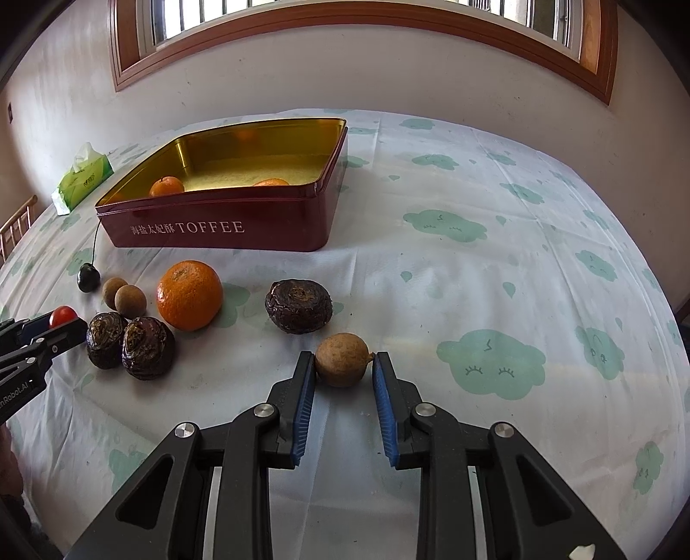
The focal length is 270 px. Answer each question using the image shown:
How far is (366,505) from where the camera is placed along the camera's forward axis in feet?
0.282

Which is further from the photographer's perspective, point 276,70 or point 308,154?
point 276,70

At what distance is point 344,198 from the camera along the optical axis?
0.751 feet

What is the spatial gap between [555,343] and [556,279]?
69 mm

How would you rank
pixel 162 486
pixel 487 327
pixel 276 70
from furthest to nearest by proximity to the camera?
pixel 276 70 → pixel 487 327 → pixel 162 486

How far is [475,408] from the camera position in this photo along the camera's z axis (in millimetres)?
113

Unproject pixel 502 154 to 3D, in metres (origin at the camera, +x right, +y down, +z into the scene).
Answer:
(0.275, -0.240, 0.353)

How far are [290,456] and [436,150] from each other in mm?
390

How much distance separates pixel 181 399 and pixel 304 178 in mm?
229

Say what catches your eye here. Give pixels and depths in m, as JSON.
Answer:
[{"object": "table", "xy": [496, 276], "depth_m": 0.171}, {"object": "brown longan", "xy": [342, 360], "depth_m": 0.109}]

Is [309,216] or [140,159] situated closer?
[309,216]

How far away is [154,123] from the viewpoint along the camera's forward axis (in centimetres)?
59.7

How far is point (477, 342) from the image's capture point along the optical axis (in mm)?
138

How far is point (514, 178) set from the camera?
288 millimetres

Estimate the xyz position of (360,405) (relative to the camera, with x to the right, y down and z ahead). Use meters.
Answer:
(0.008, 0.053, 0.117)

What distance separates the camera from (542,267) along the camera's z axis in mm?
178

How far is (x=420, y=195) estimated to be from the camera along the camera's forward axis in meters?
0.235

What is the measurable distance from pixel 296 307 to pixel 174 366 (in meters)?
0.083
